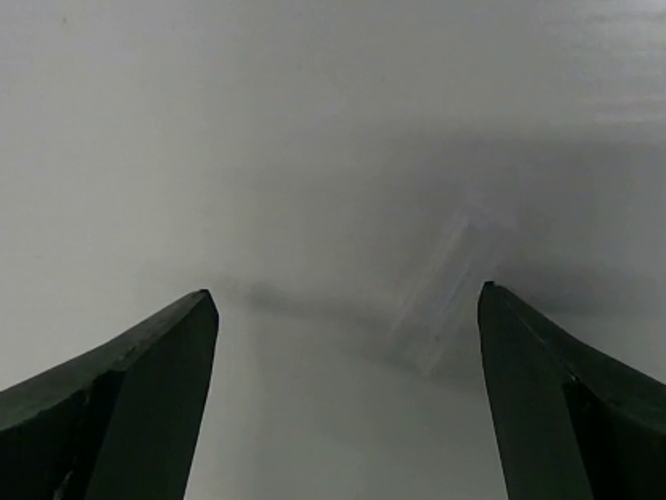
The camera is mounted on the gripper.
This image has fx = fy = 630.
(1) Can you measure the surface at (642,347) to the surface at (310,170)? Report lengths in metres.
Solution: about 0.09 m
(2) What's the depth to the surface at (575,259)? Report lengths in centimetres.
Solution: about 14 cm
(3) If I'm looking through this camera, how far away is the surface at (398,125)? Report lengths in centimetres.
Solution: about 15 cm
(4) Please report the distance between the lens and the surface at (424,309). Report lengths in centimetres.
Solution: about 16 cm
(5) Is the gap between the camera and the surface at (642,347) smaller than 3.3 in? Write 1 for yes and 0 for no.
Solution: 0
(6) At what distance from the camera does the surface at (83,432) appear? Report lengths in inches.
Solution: about 3 in
